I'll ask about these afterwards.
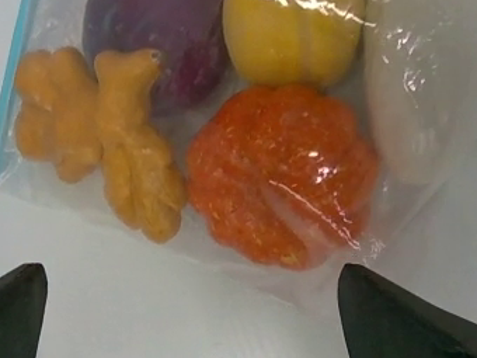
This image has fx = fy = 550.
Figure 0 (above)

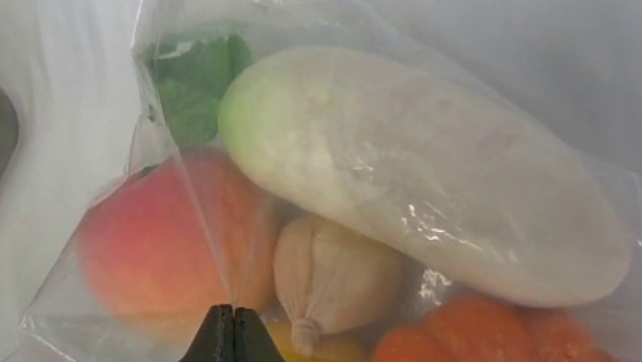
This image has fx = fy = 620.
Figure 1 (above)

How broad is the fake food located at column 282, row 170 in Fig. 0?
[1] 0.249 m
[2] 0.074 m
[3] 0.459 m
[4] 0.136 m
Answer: 2
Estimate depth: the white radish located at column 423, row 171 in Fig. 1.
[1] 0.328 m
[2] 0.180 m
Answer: 2
